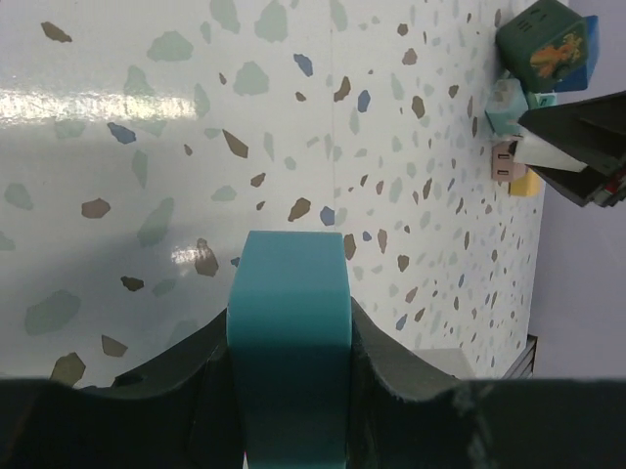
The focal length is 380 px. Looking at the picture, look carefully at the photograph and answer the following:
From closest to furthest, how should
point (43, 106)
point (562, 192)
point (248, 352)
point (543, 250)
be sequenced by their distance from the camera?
point (248, 352) < point (43, 106) < point (562, 192) < point (543, 250)

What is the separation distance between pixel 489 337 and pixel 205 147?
1.603ft

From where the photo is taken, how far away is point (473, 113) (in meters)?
0.377

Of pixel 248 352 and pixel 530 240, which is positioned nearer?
pixel 248 352

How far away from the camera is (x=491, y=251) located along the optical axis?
1.573 feet

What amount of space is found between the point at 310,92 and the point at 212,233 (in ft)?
0.327

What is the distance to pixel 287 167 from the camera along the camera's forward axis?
0.711ft

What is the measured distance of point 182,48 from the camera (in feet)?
0.536

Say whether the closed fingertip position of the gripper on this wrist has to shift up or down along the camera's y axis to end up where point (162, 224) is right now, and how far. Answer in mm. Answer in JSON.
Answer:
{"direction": "up", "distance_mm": 30}

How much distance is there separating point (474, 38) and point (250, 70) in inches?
10.47

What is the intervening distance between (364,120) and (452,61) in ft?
0.444

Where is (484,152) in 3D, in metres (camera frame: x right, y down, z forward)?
(0.180, -0.093, 0.414)

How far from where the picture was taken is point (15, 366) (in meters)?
0.138

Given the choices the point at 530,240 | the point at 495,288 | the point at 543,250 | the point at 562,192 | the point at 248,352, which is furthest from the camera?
the point at 543,250

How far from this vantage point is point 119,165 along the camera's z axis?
0.502 ft

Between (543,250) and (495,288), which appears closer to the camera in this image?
(495,288)

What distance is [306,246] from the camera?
0.118 meters

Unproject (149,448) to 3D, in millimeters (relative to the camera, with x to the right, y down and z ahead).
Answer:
(-25, 30, 54)

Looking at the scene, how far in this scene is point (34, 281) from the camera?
13.8 cm

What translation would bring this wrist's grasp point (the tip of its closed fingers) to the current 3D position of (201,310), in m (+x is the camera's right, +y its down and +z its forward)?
(-0.051, 0.012, 0.043)

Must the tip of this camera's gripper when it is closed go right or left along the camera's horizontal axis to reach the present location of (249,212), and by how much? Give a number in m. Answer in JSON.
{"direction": "left", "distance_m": 0.029}

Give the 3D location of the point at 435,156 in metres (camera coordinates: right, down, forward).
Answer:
(0.103, -0.072, 0.337)

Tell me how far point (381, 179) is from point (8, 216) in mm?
221

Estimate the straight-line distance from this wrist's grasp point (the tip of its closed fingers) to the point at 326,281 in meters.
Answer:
0.049

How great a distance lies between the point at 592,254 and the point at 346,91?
22.94 inches

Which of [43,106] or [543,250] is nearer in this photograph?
[43,106]

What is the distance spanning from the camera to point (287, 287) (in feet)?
0.322
